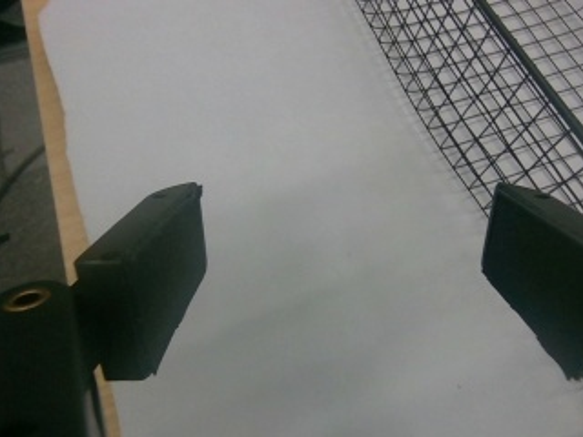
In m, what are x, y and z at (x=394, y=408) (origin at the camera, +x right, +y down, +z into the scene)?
(0.043, 0.080, 0.163)

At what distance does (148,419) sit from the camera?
16.5 centimetres

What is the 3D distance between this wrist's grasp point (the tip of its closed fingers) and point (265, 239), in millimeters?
90

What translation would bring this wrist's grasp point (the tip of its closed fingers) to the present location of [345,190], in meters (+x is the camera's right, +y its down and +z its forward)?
(0.010, -0.017, 0.094)

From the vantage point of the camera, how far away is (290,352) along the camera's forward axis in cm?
17.3

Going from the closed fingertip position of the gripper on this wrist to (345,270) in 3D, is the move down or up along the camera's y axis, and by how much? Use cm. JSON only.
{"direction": "down", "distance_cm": 2.3}

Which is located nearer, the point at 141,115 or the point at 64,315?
the point at 64,315

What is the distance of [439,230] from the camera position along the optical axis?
19.4 cm

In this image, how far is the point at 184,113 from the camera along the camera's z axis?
22.5 centimetres

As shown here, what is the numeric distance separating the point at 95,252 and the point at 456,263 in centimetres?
16.2

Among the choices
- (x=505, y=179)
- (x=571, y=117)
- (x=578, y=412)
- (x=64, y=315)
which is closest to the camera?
(x=64, y=315)

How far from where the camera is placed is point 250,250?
0.193 m

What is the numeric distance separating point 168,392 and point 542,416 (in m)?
0.158

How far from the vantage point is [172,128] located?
0.726ft

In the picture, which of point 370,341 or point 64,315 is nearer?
point 64,315

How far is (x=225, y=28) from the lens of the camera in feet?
0.822

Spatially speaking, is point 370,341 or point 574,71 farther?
point 574,71

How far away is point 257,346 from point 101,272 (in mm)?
115

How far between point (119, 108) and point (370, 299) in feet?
0.563

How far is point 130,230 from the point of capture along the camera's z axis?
3.24 inches

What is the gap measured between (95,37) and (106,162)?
92 mm

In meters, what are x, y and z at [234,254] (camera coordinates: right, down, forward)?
(-0.027, 0.017, 0.192)

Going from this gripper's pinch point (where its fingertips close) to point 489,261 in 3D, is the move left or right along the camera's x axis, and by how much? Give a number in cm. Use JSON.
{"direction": "right", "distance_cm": 3.3}

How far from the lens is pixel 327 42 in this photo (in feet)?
0.804

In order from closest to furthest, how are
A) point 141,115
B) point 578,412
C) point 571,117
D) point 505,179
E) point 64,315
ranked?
point 64,315, point 571,117, point 578,412, point 505,179, point 141,115

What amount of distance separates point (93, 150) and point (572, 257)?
21.9 centimetres

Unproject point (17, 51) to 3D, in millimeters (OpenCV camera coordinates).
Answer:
(-744, -455, 1129)
